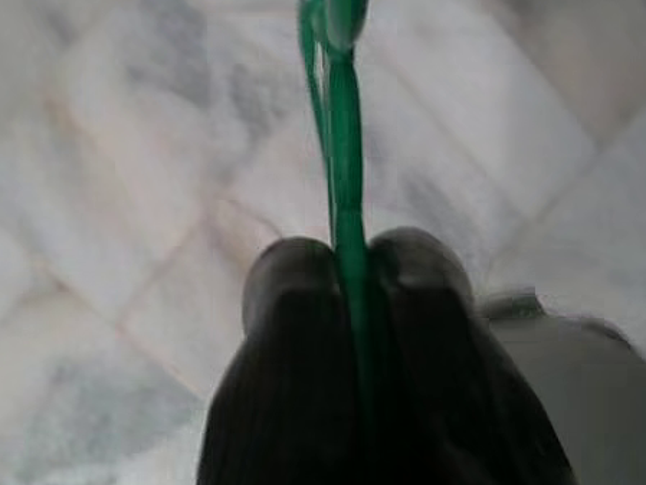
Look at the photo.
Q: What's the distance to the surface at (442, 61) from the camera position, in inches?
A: 25.9 in
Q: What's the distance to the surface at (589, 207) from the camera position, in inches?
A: 24.9 in
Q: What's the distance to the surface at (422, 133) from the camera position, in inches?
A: 25.9 in
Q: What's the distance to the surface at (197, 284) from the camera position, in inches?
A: 26.9 in
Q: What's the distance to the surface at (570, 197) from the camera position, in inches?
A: 25.1 in
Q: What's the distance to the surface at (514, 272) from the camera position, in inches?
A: 25.2 in
